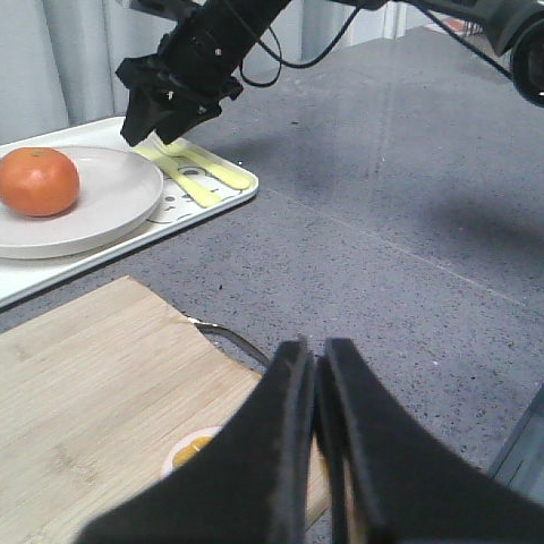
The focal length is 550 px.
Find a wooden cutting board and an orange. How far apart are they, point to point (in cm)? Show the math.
Wooden cutting board: pixel (53, 408), depth: about 33.7 cm
Orange: pixel (36, 181), depth: about 49.4 cm
Difference in the image plane: about 17.8 cm
Depth difference = 49.4 - 33.7 = 15.7 cm
Total distance = sqrt(difference in the image plane^2 + depth difference^2) = sqrt(17.8^2 + 15.7^2) = 23.7 cm
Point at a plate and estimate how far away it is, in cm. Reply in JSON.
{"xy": [122, 198], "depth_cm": 57.1}
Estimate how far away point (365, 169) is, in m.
0.668
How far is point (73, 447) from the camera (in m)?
0.316
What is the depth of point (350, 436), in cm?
8.0
